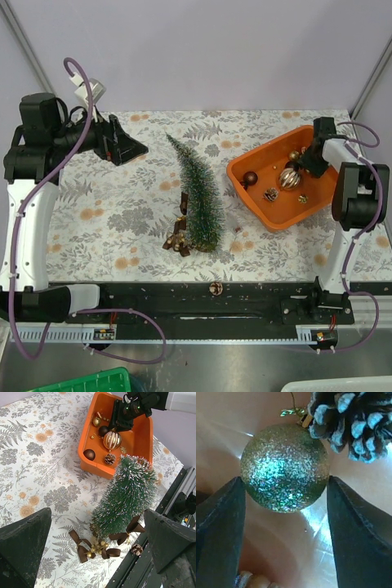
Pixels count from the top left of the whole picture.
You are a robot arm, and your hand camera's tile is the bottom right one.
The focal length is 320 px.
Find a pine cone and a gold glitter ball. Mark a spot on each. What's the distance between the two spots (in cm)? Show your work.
Pine cone: at (359, 407), depth ≈ 11.5 cm
Gold glitter ball: at (285, 468), depth ≈ 13.2 cm
Difference in the image plane ≈ 3.6 cm
Depth difference = 13.2 - 11.5 = 1.7 cm
Straight-line distance = √(difference in the image plane² + depth difference²) = √(3.6² + 1.7²) = 4.0 cm
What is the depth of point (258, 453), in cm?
13.8
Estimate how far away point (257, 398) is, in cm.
15.2
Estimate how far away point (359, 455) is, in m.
0.118
